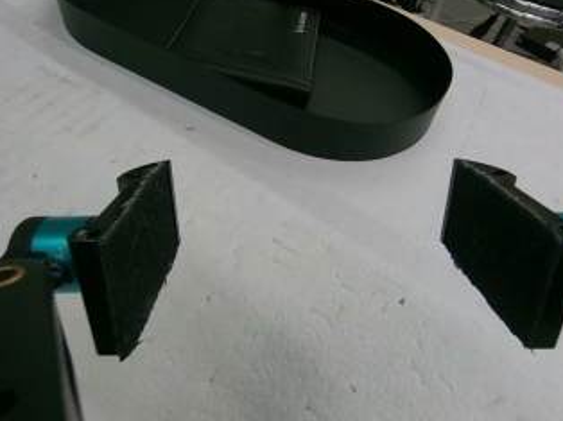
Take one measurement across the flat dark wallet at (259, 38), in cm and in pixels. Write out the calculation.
Real size: about 9.2 cm
Edges: (186, 21), (315, 52)
Size in pixels = sqrt((315 - 186)^2 + (52 - 21)^2) = 133 px
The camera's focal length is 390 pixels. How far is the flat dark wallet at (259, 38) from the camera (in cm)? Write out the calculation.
Distance = focal length * real size / size in pixels = 390 * 9.2 / 133 = 27.0 cm
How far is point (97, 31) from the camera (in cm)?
24.5
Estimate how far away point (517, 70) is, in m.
0.323
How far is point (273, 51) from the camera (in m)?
0.262
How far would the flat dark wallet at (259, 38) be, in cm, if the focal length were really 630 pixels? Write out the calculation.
Distance = focal length * real size / size in pixels = 630 * 9.2 / 133 = 43.6 cm
